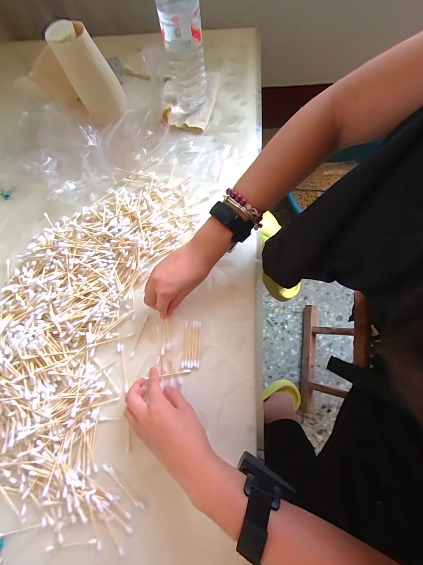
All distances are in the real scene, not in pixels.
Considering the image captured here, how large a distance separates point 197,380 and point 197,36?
1.680ft

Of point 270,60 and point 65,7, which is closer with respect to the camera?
point 270,60

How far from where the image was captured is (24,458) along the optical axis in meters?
0.325

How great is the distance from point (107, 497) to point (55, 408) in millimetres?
138

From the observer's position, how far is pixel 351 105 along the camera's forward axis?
228 millimetres

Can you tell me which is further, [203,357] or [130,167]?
[130,167]

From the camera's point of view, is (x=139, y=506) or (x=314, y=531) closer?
(x=314, y=531)

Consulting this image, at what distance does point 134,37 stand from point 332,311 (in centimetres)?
84.3

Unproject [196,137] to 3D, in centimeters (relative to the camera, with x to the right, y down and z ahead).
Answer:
(-2.8, -27.6, 44.9)

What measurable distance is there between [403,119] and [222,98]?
367 mm

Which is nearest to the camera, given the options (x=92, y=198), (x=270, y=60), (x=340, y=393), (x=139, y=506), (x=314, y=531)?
(x=314, y=531)

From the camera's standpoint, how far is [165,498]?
31.8cm

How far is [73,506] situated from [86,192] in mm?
475

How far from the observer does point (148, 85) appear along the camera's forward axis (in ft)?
1.573

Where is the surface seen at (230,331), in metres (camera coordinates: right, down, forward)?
(0.029, 0.075, 0.364)

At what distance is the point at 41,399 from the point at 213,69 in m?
0.644

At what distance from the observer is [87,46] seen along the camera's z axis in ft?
1.204

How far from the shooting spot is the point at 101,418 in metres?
0.343

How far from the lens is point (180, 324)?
36.8 cm

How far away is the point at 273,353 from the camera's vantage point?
72.9cm

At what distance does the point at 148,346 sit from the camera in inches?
14.36

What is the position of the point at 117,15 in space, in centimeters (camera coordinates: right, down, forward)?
(-25.3, -71.5, 63.4)

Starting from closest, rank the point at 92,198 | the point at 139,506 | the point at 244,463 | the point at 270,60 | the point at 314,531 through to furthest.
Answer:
the point at 314,531 < the point at 244,463 < the point at 139,506 < the point at 92,198 < the point at 270,60
